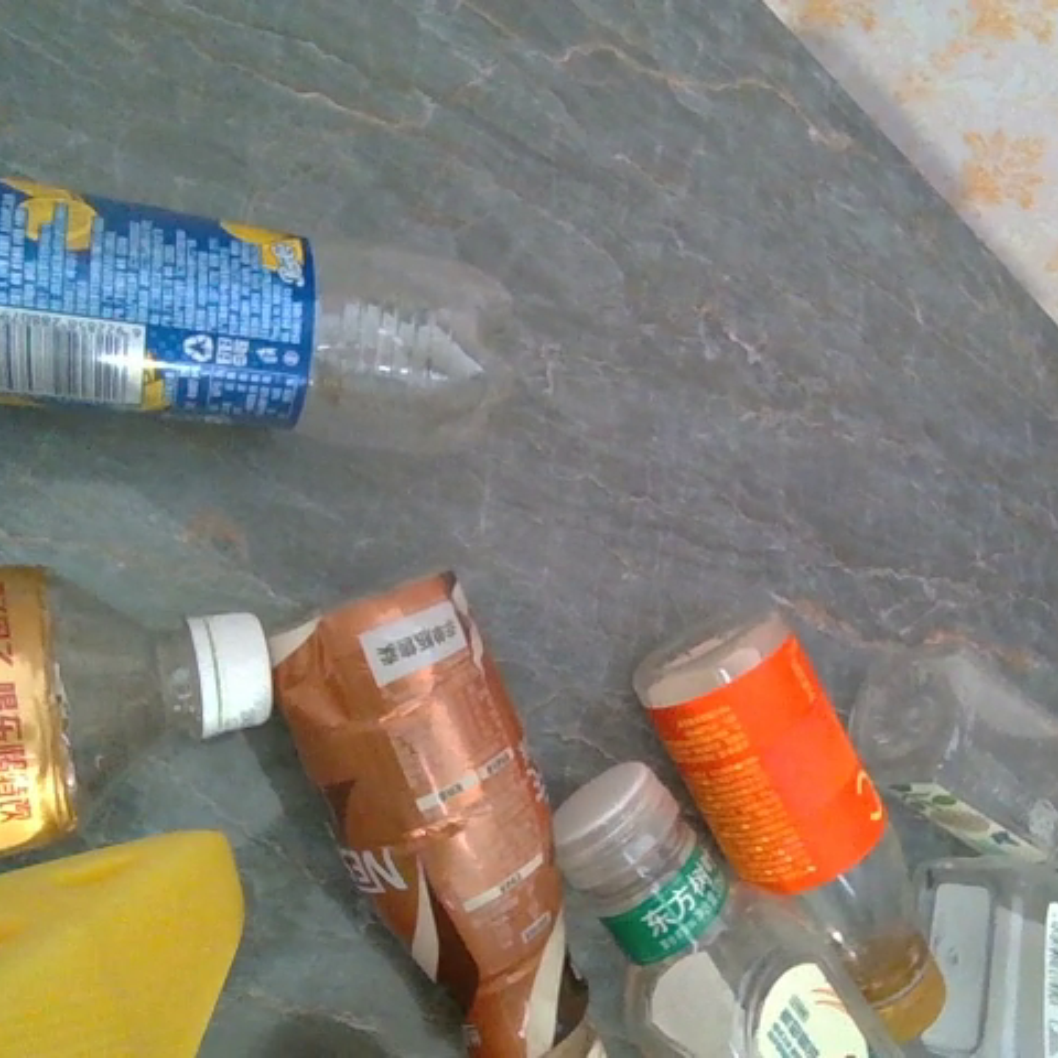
| estimated depth of the white cap near (230, 644) | 21.4 centimetres |
| the white cap near (230, 644) long side | 2.8 centimetres |
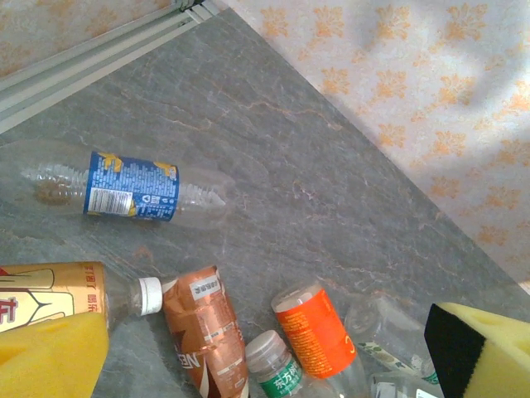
| estimated depth of the white cap near (150, 285) | 26.9 centimetres |
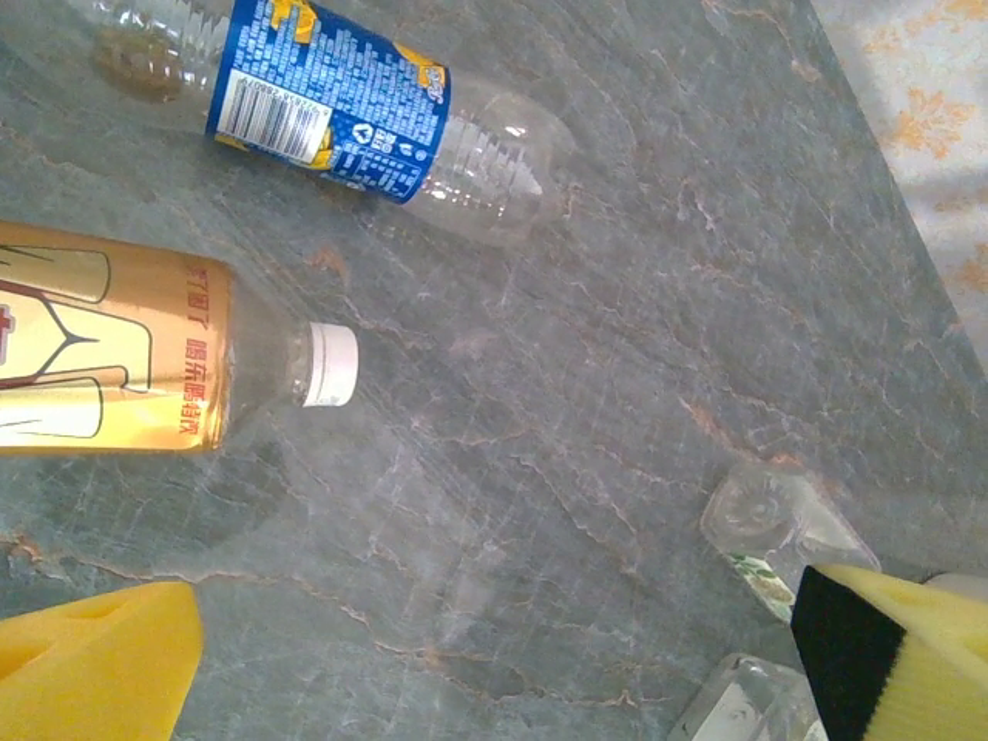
| estimated depth of the white cap near (334, 343) | 21.3 centimetres |
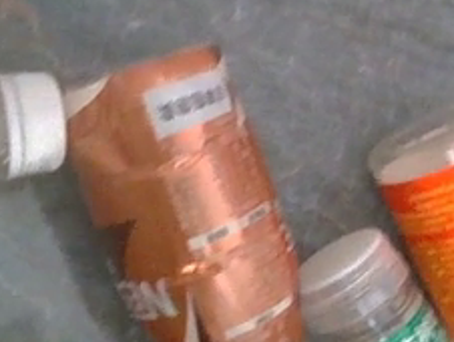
| estimated depth of the white cap near (33, 95) | 22.5 centimetres |
